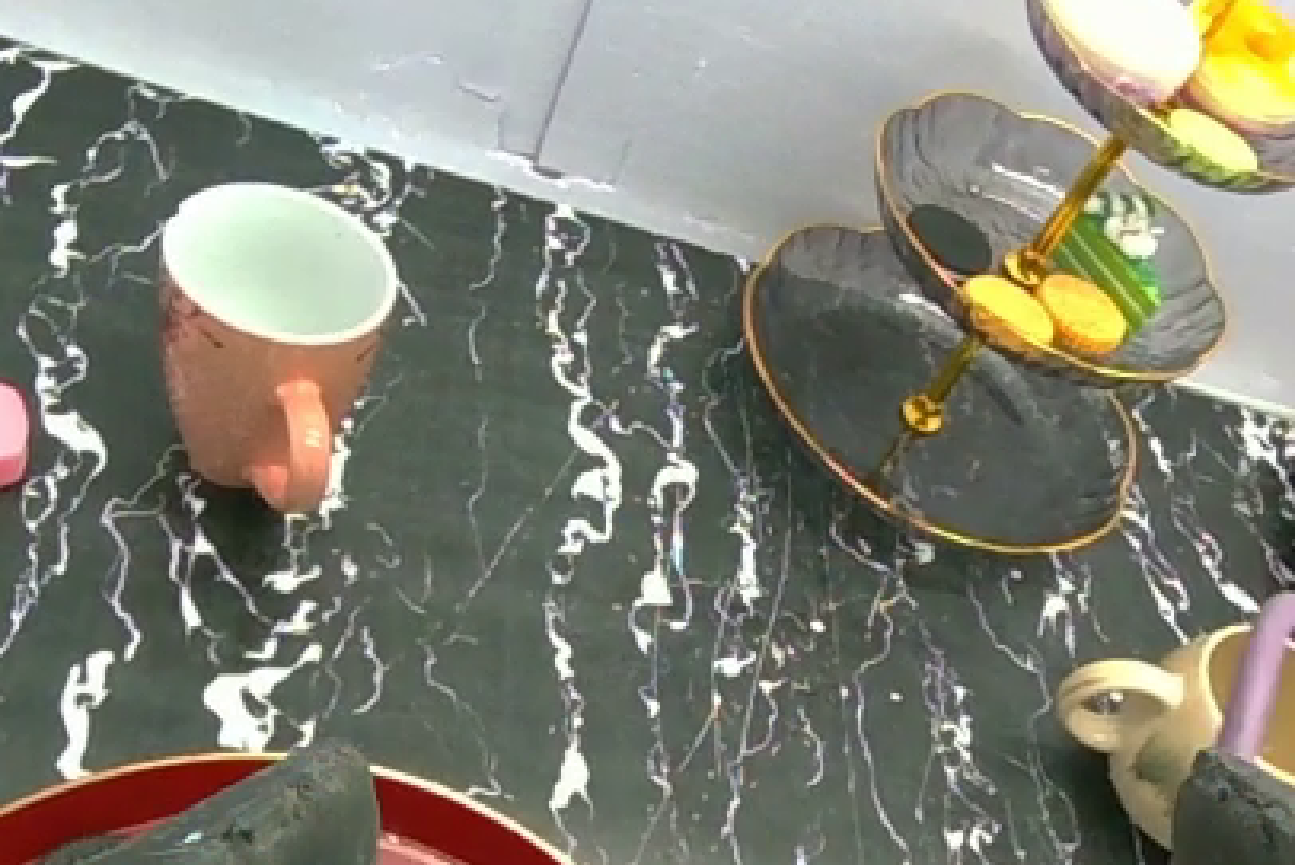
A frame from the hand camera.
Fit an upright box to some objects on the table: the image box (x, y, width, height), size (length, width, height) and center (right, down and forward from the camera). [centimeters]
beige mug: [159, 182, 240, 332], [10.6, 7.8, 10.6], [-14.9, -1.2, 54.6] cm

